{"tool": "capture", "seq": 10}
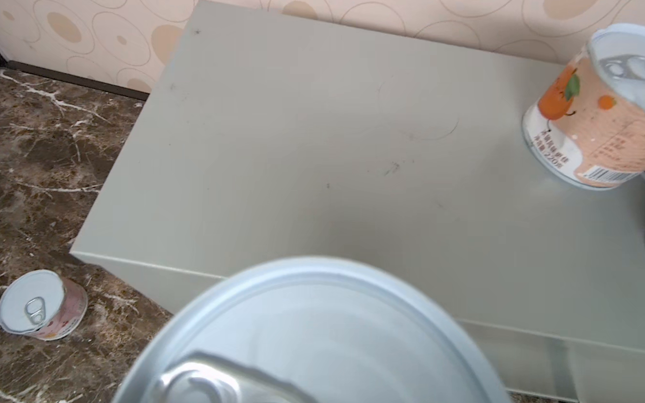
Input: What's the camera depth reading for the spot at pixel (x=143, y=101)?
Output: It's roughly 644 millimetres from the lens.
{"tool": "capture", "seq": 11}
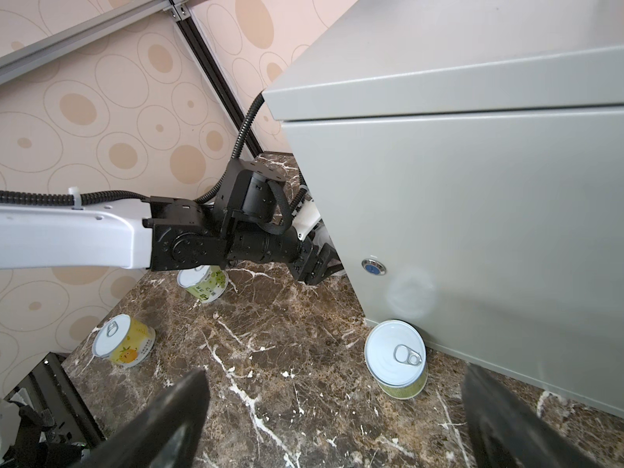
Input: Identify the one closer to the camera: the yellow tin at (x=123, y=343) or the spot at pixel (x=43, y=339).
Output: Looks like the yellow tin at (x=123, y=343).
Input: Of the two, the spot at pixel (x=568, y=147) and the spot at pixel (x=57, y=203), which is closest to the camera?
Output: The spot at pixel (x=568, y=147) is closest.
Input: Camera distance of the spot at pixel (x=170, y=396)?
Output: The spot at pixel (x=170, y=396) sits about 81 millimetres away.
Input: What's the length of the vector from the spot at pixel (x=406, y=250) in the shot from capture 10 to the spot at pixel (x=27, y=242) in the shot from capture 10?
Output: Best guess: 602 millimetres.
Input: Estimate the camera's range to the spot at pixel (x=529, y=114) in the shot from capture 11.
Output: 105 millimetres.
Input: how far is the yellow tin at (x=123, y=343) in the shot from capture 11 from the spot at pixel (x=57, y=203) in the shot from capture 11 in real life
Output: It comes to 347 millimetres.
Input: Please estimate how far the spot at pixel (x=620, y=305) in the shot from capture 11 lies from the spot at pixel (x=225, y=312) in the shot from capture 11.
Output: Looks like 544 millimetres.
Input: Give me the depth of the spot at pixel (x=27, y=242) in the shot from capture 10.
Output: It's about 500 millimetres away.
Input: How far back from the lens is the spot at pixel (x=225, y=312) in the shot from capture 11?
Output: 539 millimetres, roughly.
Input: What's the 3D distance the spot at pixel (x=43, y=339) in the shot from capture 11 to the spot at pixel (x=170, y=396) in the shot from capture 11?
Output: About 808 millimetres apart.
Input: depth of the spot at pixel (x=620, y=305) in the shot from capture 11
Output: Close to 153 millimetres.
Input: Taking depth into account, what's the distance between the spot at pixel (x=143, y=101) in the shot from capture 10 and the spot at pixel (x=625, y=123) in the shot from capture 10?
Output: ~723 millimetres
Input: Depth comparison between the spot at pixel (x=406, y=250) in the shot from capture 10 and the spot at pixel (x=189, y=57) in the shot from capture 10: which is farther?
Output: My answer is the spot at pixel (x=189, y=57) in the shot from capture 10.
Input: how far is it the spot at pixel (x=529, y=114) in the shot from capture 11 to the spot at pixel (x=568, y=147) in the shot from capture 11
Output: I'd say 23 millimetres.
